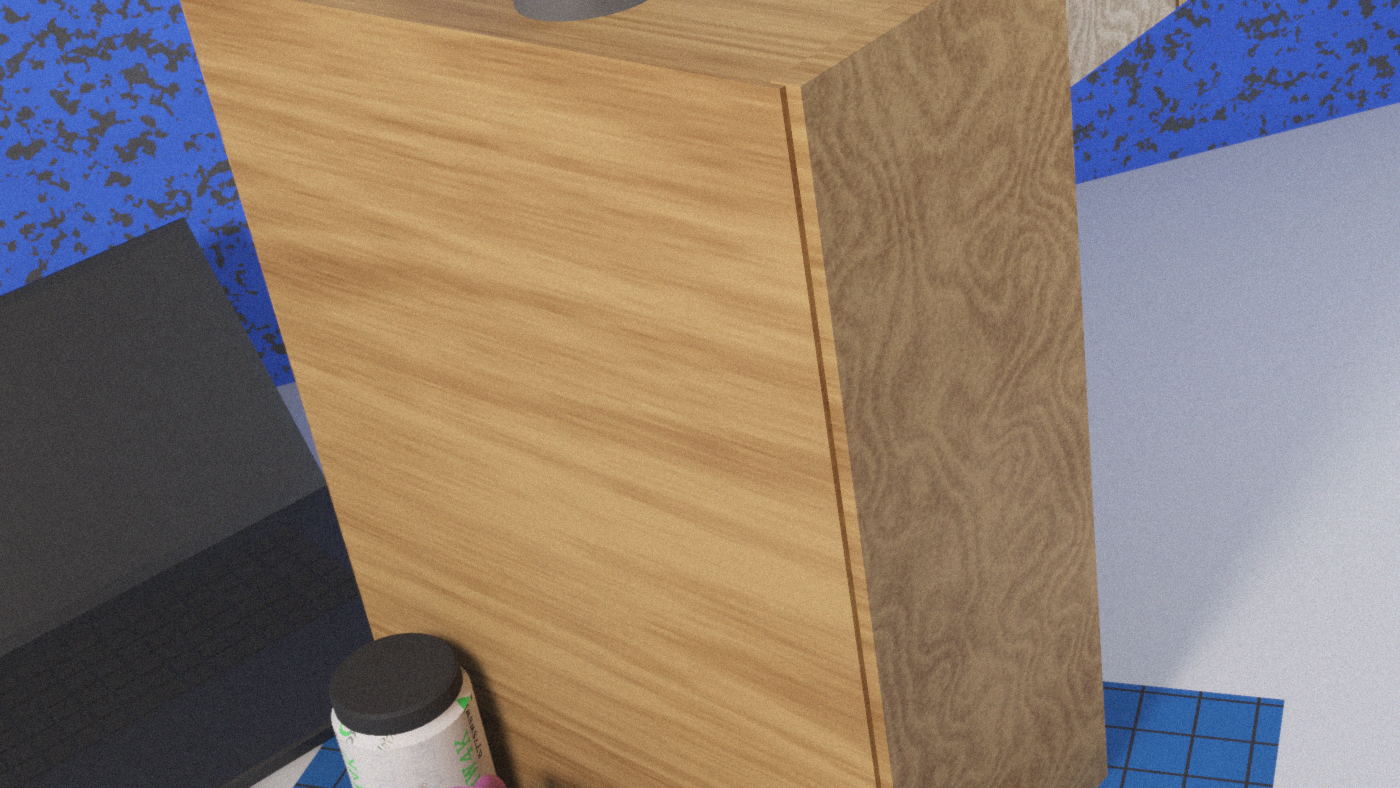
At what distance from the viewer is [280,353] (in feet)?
5.04

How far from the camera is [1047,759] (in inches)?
38.53

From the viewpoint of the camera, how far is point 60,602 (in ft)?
4.24

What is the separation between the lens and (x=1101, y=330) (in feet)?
4.70

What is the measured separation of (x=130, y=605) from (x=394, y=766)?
0.36 m

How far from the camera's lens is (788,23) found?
2.443 feet

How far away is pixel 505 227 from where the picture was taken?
84.0 cm

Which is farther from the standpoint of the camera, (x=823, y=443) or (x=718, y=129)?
(x=823, y=443)

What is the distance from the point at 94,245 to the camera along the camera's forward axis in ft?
4.78

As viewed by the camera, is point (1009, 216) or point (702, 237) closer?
point (702, 237)

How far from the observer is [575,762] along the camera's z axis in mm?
1038

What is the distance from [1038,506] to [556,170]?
28.3 centimetres

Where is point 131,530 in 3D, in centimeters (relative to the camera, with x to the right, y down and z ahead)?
(-38.9, 9.3, 132.1)

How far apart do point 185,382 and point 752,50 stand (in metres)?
0.75

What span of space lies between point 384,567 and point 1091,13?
1.589 ft

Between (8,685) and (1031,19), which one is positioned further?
(8,685)

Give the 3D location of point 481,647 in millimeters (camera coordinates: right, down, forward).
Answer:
(-118, 137, 1043)
